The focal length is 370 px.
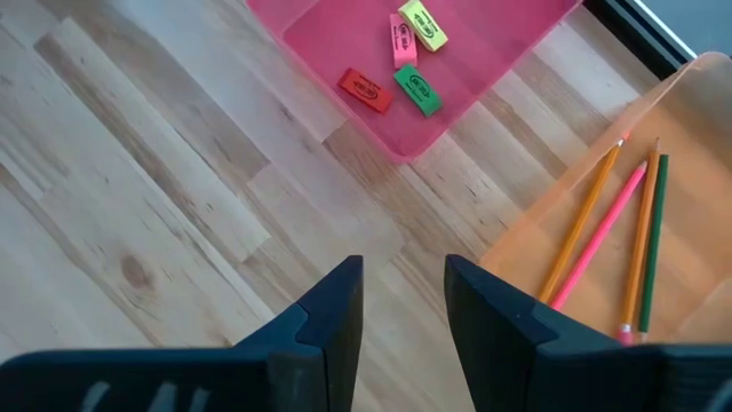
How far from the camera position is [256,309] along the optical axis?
0.32m

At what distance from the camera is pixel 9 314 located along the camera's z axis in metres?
0.32

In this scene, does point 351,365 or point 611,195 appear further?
point 611,195

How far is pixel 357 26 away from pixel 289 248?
0.21 meters

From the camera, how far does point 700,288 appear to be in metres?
0.33

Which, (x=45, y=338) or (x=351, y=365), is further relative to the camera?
(x=45, y=338)

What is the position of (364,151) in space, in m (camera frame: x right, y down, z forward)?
(-0.008, -0.051, 0.336)

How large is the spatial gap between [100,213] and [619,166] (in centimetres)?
47.1

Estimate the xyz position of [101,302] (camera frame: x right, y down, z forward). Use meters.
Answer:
(-0.236, 0.082, 0.318)

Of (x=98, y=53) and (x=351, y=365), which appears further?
(x=98, y=53)

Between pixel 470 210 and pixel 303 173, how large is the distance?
0.504 ft

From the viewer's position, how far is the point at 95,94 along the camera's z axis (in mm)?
334

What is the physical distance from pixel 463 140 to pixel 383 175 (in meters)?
0.08

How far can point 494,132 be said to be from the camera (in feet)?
1.12

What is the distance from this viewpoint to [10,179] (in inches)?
12.83

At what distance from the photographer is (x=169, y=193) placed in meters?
0.33

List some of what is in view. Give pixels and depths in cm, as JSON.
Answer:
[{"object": "orange bin", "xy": [703, 160], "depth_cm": 34.1}, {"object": "pencils", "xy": [583, 215], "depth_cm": 33.2}]

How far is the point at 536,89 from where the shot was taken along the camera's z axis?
1.131 feet
